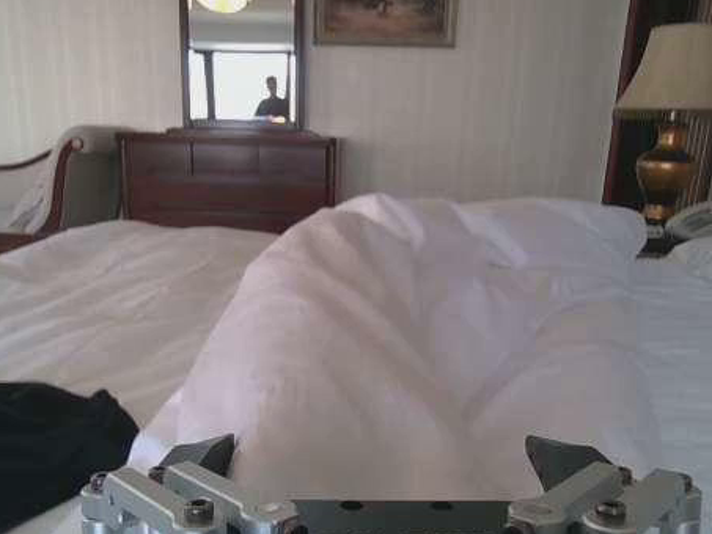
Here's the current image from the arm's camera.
Looking at the spot at 252,85 and the spot at 590,405, what sits nearer the lens is the spot at 590,405.
Relative to the camera, the spot at 367,156 sits at a depth of 3.6m.
From the look of it, the spot at 338,73 is 3.5m from the camera.
From the lens, the spot at 406,93 is about 3.6m away.
Straight-line distance, the spot at 367,156 to the spot at 338,73: 0.5m.
From the look of it, the spot at 183,69 is 3.5m from the camera.
From the lens, the spot at 195,283 is about 1.2m away.
